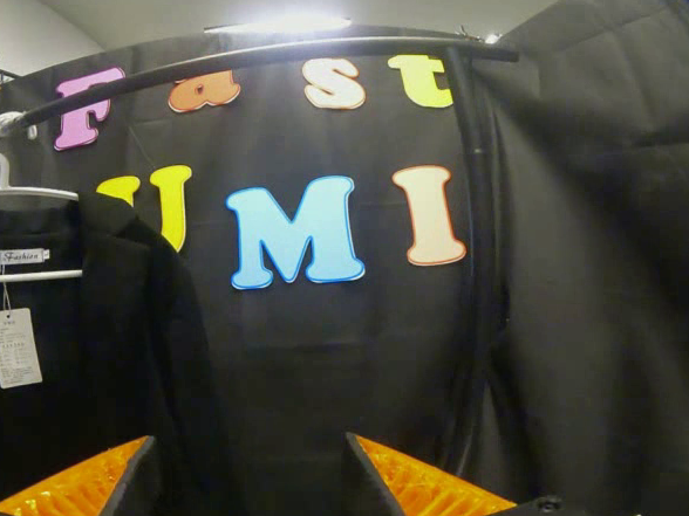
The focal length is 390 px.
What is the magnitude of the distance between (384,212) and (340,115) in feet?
1.155

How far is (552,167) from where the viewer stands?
0.805 metres

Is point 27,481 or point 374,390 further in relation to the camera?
point 374,390

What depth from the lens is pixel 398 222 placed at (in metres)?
0.964

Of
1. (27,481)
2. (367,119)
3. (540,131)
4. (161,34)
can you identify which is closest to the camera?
(27,481)

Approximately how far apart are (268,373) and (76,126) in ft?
3.558

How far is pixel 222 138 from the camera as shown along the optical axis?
98.7cm

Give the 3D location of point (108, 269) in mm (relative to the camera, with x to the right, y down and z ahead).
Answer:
(-216, 10, 295)

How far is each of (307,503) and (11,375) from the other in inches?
38.02

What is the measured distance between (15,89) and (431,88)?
1.510 m

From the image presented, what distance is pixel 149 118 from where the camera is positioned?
97.6 cm

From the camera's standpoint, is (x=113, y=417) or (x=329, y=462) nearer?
(x=113, y=417)

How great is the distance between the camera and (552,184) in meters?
0.807

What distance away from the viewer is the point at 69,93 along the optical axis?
92.3cm

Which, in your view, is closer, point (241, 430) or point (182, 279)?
point (182, 279)

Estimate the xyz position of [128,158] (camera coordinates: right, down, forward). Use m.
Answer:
(-0.627, -0.358, 0.952)

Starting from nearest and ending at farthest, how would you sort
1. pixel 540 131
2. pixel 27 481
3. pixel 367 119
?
1. pixel 27 481
2. pixel 540 131
3. pixel 367 119

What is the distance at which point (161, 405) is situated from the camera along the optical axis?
330 mm

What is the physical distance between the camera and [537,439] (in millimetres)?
709

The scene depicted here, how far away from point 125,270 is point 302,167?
2.425 ft

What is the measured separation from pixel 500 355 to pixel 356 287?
1.424 ft

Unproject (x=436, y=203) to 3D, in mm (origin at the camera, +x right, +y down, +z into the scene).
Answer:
(252, -167, 979)

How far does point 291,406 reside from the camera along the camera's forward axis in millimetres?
869
